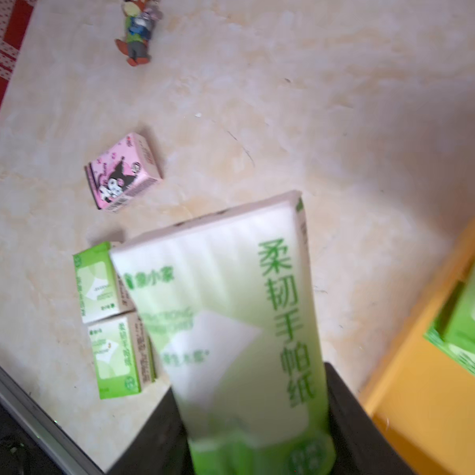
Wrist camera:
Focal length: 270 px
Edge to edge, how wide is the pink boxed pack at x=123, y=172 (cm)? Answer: 7.9 cm
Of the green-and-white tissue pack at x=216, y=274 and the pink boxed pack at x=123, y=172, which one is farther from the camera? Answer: The pink boxed pack
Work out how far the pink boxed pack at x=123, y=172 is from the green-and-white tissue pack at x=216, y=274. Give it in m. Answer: 0.271 m
